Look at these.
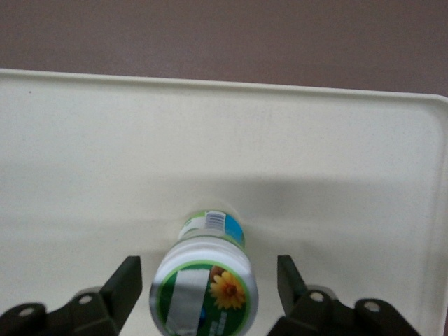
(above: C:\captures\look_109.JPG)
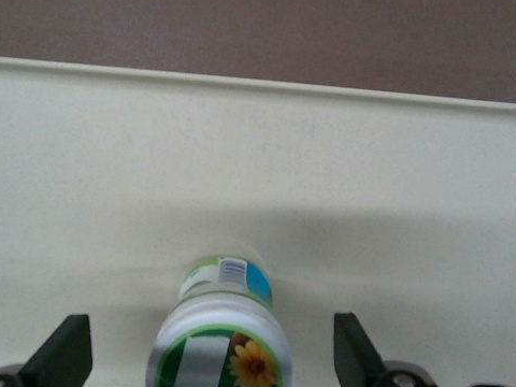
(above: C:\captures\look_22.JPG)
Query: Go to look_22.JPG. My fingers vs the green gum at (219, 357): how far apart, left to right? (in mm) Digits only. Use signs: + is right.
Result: 2
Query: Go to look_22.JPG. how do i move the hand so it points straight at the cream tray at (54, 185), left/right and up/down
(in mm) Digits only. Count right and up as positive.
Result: [-94, 38]
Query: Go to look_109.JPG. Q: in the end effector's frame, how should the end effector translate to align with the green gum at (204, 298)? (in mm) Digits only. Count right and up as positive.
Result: [-1, -7]
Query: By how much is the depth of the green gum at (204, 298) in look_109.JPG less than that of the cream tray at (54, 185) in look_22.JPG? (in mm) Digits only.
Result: 97
